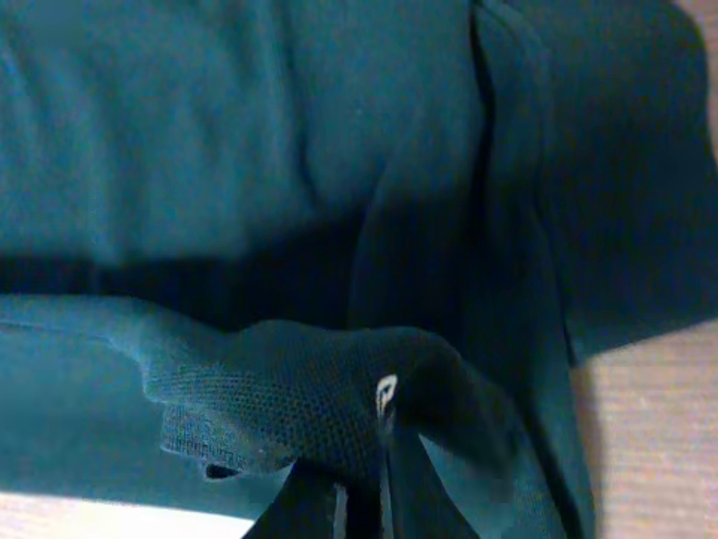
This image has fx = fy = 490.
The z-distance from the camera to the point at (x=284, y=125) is 21.5 cm.
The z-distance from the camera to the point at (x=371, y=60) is 20.6 cm.
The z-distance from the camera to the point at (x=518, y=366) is 18.2 cm.
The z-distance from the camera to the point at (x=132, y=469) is 22.7 cm.
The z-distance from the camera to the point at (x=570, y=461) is 17.5 cm.
